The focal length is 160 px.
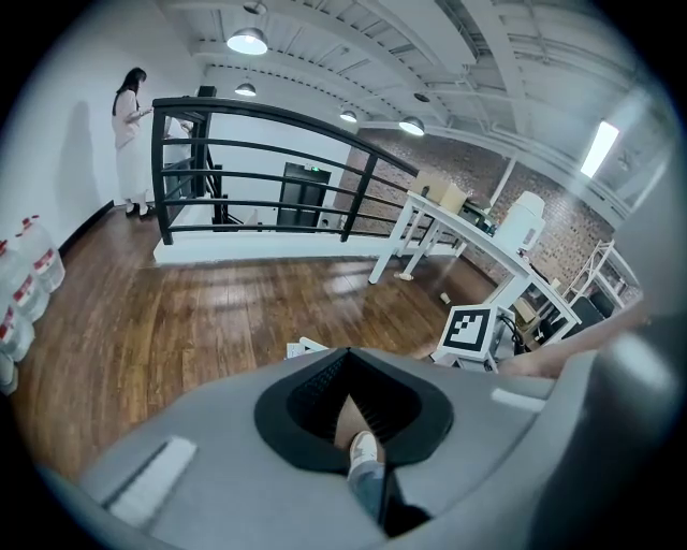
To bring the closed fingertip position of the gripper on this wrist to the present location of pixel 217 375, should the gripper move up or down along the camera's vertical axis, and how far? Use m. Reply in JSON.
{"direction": "down", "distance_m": 0.376}

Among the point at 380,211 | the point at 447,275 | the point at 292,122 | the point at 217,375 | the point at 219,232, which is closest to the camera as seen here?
the point at 217,375

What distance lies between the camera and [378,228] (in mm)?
4916

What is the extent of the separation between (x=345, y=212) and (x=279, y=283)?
79.4 cm

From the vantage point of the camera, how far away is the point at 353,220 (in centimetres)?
144.0

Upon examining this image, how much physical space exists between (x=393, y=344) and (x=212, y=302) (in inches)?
42.14

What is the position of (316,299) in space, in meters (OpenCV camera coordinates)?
(-0.178, 0.186, 1.020)

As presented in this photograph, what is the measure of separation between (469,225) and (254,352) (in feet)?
3.95

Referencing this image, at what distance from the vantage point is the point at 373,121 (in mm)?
4605

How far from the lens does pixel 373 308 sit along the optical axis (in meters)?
1.11

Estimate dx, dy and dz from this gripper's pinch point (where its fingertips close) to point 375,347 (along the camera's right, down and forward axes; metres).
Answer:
(0.171, 0.389, 0.757)

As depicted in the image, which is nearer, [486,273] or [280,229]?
[280,229]

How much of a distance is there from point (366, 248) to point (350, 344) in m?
1.10

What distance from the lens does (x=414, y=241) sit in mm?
2350

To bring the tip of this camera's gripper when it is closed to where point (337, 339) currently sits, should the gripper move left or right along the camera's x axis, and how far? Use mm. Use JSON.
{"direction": "left", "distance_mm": 42}

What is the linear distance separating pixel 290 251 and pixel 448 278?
202.6cm

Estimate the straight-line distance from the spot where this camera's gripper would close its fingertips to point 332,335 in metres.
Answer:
0.80

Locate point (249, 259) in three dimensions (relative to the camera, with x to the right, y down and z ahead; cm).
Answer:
(-69.3, -8.0, 109.5)

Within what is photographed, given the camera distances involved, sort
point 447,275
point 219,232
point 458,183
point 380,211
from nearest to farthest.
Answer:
point 219,232, point 447,275, point 458,183, point 380,211

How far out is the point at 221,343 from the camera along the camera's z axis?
1.971 ft

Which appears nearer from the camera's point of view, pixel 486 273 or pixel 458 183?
pixel 486 273

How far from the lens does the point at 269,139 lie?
3836 mm

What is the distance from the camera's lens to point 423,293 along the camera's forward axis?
4.889ft

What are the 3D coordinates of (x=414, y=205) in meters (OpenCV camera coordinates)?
(0.449, -0.408, 0.938)

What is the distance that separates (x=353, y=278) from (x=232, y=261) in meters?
0.93

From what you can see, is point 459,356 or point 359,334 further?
point 359,334

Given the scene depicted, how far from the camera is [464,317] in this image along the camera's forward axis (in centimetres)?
16.8
